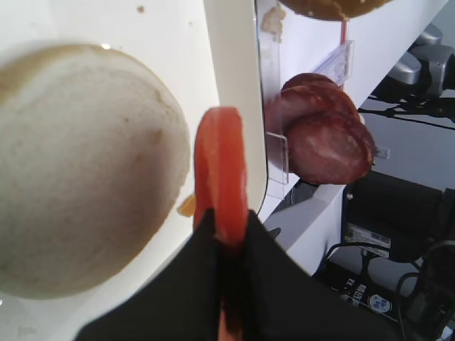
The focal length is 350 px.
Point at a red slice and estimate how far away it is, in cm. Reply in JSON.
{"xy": [220, 166], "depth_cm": 9.4}
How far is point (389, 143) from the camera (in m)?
1.60
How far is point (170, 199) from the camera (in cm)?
16.5
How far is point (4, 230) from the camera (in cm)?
10.7
